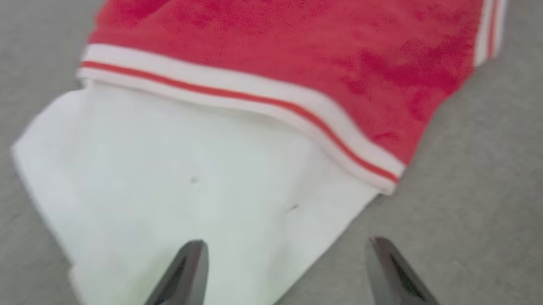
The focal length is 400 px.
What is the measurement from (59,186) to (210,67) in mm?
88

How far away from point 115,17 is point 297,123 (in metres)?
0.105

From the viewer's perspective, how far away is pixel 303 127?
17.5cm

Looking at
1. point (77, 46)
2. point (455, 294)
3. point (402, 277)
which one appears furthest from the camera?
point (77, 46)

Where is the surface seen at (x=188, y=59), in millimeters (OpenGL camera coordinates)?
(-38, 43, -190)

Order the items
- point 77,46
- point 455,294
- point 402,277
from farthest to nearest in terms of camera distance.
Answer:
point 77,46, point 455,294, point 402,277

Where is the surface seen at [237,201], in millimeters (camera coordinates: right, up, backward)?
(-15, -22, -173)

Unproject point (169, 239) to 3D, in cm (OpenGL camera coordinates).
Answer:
(-4.4, -3.8, -17.0)

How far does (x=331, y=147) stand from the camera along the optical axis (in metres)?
0.177

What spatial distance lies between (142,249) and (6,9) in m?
0.174

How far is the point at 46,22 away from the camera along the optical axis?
233mm

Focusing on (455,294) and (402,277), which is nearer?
(402,277)

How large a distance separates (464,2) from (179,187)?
6.51 inches

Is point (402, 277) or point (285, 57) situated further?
point (285, 57)

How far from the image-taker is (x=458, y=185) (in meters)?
0.181

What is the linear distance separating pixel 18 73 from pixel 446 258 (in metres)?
0.235

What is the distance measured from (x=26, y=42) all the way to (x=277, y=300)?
7.70 inches

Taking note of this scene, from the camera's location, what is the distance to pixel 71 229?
17.4 cm

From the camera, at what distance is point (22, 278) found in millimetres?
166

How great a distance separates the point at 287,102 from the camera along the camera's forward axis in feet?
0.578

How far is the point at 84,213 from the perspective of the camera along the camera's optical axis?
0.579 ft

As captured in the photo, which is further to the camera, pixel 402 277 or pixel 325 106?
pixel 325 106

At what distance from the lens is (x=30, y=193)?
184 millimetres
